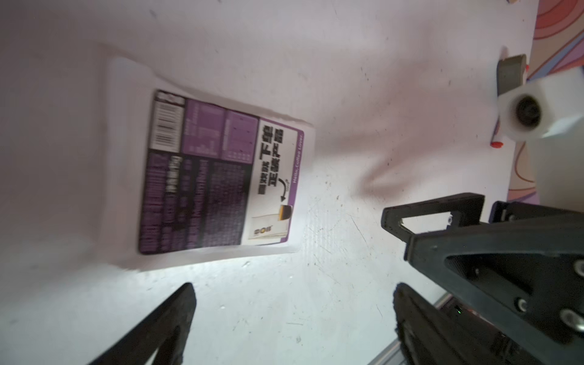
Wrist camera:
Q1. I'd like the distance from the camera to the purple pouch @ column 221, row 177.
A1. 129 millimeters

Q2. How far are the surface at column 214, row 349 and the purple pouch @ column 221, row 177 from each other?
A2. 118 millimeters

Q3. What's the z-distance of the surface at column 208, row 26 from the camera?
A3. 115 millimeters

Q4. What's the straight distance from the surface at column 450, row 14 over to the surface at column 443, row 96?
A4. 86 millimeters

